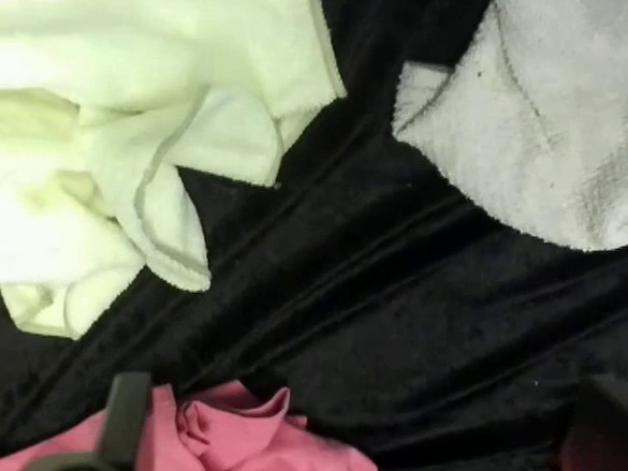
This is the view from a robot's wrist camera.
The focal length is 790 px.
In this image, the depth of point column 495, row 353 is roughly 48.8 centimetres.
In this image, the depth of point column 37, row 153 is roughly 37.1 centimetres.
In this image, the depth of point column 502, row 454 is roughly 51.5 centimetres.
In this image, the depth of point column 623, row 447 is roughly 14.7 centimetres.
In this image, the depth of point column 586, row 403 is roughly 16.1 centimetres.
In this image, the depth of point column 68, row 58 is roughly 35.8 centimetres.
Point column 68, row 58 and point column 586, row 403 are 28.2 centimetres apart.
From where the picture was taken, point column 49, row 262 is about 39.1 centimetres away.
